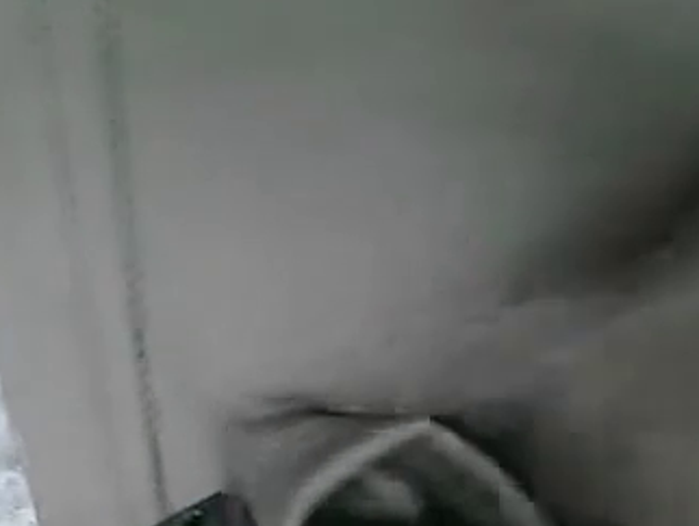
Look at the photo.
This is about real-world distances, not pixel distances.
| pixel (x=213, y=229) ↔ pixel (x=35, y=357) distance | 0.03 m |
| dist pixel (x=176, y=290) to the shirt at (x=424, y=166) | 0.03 m |
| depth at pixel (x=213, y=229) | 0.11 m |
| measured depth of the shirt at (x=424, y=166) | 0.11 m |
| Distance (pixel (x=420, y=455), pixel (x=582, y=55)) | 0.05 m |
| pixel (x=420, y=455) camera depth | 0.12 m |
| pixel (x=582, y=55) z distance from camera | 0.11 m |
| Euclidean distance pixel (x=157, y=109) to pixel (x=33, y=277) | 0.03 m |
